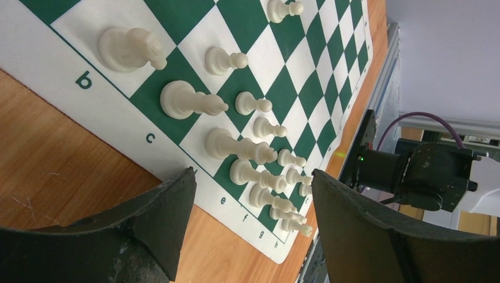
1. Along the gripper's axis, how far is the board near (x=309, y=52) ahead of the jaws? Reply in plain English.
In the gripper's forward direction, the gap from the tips to the board near (x=309, y=52) measures 13.6 centimeters.
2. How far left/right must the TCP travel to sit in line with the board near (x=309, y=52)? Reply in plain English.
Relative to the jaws, the side-to-side position of the board near (x=309, y=52) is 5.3 centimeters to the right.
